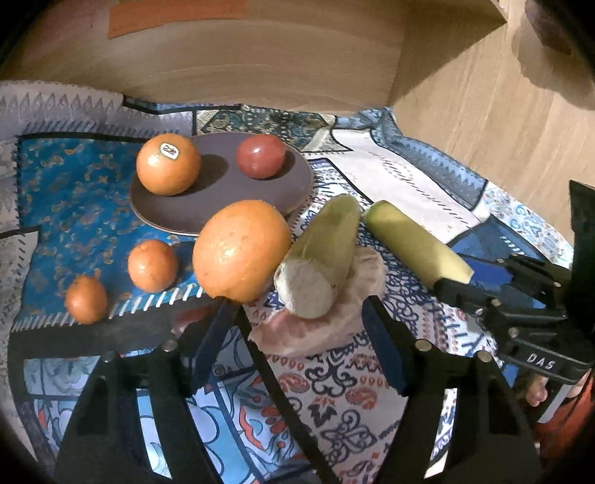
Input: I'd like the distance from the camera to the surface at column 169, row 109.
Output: Around 250 millimetres
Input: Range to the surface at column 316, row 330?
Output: Around 117 millimetres
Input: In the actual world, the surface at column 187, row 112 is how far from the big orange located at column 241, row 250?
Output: Around 280 millimetres
